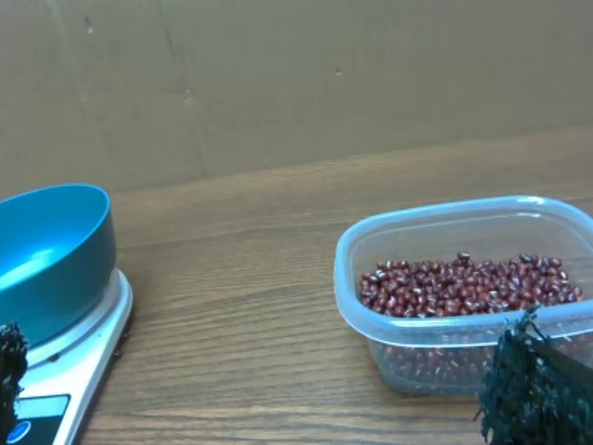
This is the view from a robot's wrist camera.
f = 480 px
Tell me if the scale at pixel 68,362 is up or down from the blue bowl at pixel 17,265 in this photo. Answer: down
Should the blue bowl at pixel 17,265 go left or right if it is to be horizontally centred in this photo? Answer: right
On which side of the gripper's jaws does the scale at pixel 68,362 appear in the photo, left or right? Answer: left
